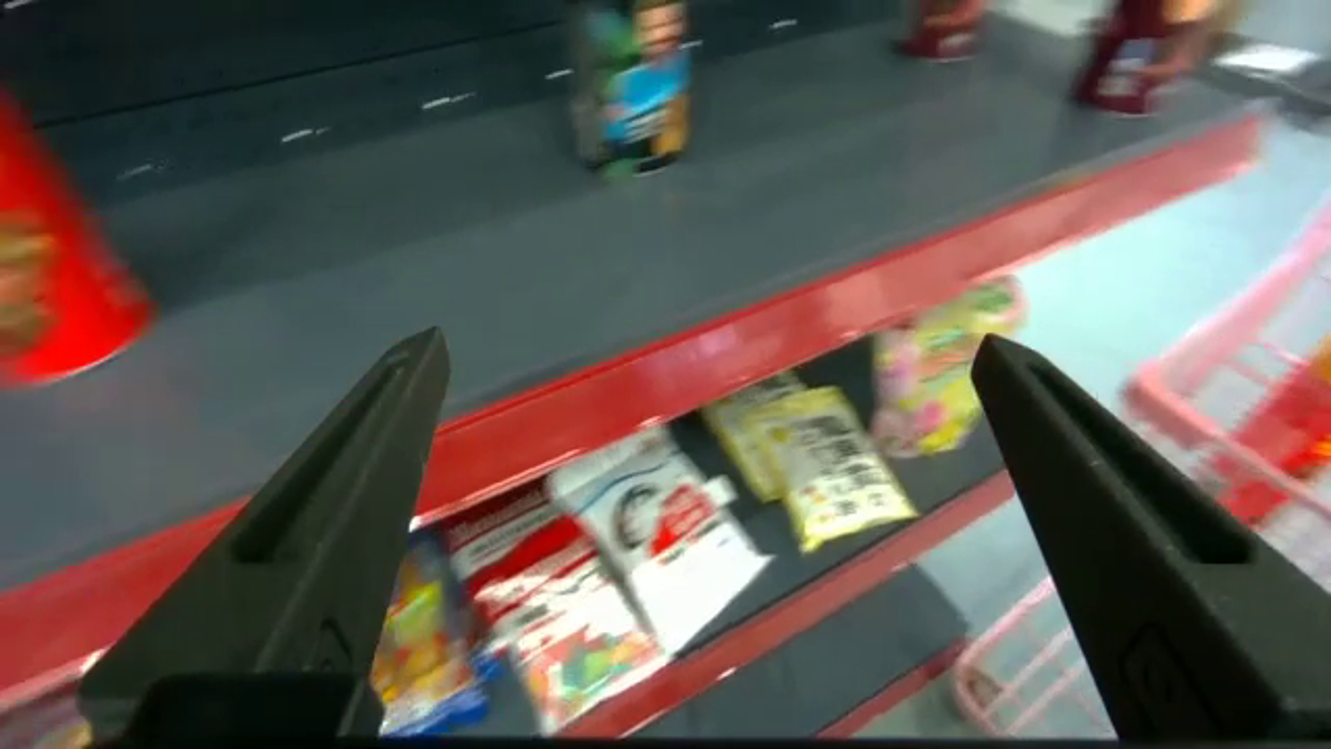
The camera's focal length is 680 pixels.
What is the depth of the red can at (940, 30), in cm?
55.8
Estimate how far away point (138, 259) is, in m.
0.399
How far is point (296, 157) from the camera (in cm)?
48.1
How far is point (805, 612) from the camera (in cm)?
70.6
